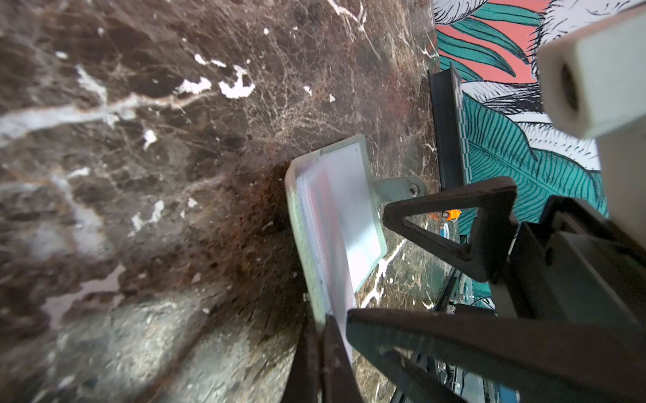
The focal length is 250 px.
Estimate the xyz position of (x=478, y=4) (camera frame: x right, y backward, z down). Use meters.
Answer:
(0.356, -0.546, -0.423)

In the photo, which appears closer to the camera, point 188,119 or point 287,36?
point 188,119

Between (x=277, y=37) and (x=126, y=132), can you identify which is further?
(x=277, y=37)

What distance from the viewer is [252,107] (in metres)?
0.125

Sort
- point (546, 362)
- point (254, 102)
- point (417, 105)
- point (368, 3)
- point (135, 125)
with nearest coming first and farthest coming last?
point (546, 362) → point (135, 125) → point (254, 102) → point (368, 3) → point (417, 105)

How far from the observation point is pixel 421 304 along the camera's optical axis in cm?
32.3

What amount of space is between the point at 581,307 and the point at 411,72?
13.72 inches

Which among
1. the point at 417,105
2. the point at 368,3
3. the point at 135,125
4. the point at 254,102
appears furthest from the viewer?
the point at 417,105

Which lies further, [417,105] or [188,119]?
[417,105]

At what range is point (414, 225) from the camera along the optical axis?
177mm

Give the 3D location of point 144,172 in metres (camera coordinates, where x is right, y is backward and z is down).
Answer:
(-0.064, -0.086, -0.010)

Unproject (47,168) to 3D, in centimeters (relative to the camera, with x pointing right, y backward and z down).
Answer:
(-7.8, -6.8, -0.9)

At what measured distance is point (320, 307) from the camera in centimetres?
9.1

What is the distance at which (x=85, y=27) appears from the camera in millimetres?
74

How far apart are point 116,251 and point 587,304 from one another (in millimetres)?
156

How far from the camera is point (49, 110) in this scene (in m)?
0.068

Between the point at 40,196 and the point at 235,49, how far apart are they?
93mm

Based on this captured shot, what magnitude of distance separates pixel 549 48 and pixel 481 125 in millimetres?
597

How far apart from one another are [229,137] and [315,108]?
74mm

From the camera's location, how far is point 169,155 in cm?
9.3

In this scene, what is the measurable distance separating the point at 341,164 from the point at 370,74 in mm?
123

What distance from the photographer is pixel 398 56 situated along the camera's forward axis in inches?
12.40

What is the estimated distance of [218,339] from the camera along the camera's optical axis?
0.346 feet
